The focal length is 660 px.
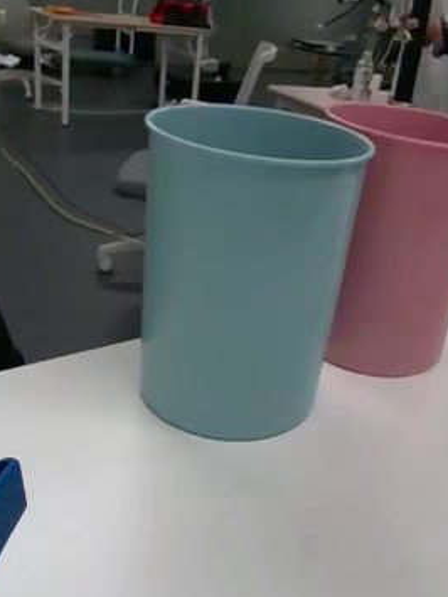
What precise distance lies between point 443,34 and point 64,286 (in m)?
1.606

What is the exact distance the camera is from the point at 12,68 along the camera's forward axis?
4485 millimetres

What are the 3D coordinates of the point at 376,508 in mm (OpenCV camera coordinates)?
(97, 133, 414)

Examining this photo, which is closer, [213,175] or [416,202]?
[213,175]

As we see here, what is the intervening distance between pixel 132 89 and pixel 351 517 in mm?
4885

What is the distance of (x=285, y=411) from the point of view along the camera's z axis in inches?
18.19

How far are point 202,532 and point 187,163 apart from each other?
8.21 inches

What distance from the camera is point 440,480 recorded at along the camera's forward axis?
0.446 meters

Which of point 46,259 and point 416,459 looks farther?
point 46,259

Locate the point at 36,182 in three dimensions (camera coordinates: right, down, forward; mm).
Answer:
(-887, -554, 3208)

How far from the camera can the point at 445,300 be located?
53.5 centimetres

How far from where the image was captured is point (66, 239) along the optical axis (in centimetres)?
268.3

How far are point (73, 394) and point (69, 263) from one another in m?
2.074

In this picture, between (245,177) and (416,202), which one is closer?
(245,177)

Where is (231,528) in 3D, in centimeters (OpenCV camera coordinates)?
(0.5, 13.3, 38.5)

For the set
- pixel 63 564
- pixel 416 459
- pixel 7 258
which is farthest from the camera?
pixel 7 258

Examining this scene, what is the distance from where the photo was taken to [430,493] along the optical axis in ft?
1.421

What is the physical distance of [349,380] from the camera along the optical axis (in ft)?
1.790

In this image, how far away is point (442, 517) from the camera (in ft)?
1.362

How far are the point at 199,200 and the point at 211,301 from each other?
66mm

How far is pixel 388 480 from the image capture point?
44.0cm

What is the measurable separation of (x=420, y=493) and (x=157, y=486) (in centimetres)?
17.2

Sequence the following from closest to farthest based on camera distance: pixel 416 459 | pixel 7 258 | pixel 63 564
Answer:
1. pixel 63 564
2. pixel 416 459
3. pixel 7 258
